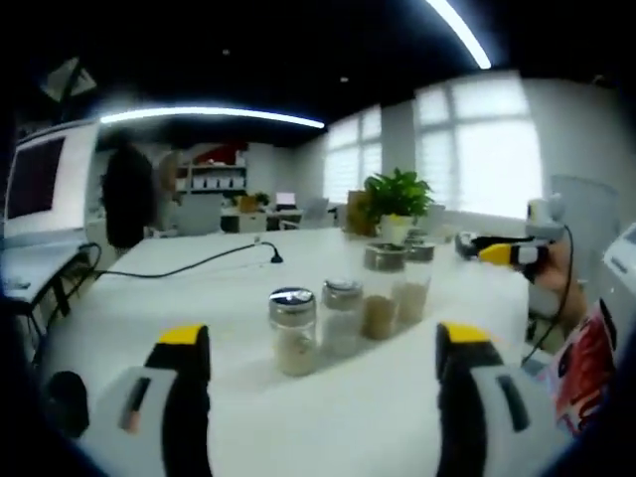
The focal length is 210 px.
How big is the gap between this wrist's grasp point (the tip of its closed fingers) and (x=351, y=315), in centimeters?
9.2

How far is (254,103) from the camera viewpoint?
3.039 m

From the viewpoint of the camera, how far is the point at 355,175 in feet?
11.994

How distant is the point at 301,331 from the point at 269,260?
0.449 m

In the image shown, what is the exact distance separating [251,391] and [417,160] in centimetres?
296.0

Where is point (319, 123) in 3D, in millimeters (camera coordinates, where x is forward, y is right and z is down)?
(3744, -91, -2262)

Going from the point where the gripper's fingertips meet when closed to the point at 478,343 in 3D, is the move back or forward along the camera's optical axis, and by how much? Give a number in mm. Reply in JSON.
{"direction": "back", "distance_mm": 55}

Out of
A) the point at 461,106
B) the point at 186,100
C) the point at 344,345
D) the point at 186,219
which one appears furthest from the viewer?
the point at 186,100

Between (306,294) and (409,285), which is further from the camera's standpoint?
(409,285)

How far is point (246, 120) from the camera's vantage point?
13.225 feet

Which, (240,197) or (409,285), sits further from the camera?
(240,197)

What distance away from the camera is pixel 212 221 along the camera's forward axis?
165.3 centimetres

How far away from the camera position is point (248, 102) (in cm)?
295.7

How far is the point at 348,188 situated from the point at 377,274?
3.740 metres

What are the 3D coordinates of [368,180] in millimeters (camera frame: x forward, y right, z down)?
(1047, 232, -294)

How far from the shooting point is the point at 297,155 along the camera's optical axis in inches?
216.66

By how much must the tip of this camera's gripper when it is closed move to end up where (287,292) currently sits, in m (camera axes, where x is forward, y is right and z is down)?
(0.069, -0.032, 0.004)

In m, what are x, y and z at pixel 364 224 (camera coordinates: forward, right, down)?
(1.131, 0.222, -0.067)

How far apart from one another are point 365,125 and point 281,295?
3800mm

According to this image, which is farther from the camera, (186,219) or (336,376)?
(186,219)

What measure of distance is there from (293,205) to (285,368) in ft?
11.377

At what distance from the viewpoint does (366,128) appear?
328.9 cm

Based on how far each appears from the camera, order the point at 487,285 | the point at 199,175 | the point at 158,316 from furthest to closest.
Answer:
the point at 199,175 → the point at 487,285 → the point at 158,316

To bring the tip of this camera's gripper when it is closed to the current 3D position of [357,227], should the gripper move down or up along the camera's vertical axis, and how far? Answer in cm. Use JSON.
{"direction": "up", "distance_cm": 10.3}

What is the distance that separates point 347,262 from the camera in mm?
612

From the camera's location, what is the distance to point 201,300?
1.038 feet

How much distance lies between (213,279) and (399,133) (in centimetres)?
311.5
